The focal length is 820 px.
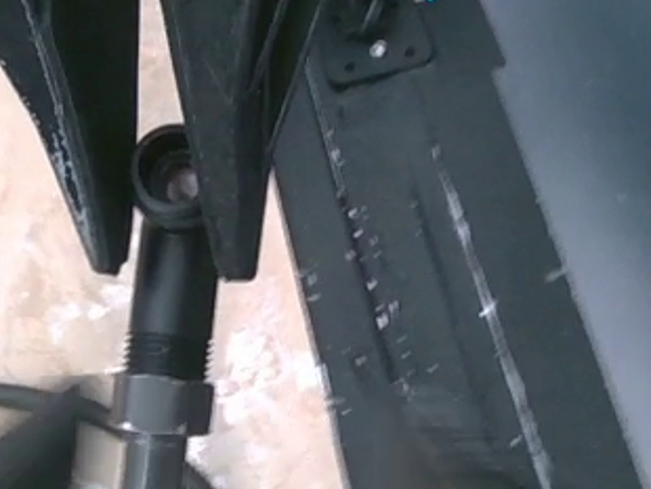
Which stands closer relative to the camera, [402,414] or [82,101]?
[82,101]

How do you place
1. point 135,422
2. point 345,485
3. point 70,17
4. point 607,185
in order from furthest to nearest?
point 607,185 > point 345,485 > point 135,422 > point 70,17

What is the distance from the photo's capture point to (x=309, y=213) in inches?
20.07

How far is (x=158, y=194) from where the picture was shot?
183 millimetres

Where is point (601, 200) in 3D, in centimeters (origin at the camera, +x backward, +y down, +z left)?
(-49.1, -2.6, -16.3)

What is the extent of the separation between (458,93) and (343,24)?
91 mm

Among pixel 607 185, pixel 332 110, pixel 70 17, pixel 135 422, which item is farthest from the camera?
pixel 332 110

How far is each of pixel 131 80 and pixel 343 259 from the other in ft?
1.034

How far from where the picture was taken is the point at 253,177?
159mm

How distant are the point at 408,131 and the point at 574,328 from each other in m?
0.158

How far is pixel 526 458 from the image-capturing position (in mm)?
112

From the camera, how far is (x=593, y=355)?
0.454 m

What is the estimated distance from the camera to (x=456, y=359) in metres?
0.460

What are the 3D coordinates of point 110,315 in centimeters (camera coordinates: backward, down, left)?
(-49.0, 4.3, 13.1)

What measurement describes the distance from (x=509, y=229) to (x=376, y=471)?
0.525 ft

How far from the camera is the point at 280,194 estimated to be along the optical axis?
1.697ft

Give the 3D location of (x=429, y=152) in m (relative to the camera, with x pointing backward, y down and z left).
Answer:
(-0.513, -0.057, -0.064)

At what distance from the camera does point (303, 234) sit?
1.656ft

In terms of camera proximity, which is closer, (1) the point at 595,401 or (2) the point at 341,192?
(1) the point at 595,401

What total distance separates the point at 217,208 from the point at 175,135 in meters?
0.032

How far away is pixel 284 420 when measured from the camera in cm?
45.8

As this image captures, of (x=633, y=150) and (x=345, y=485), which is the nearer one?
(x=345, y=485)

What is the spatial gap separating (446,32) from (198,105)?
427 mm
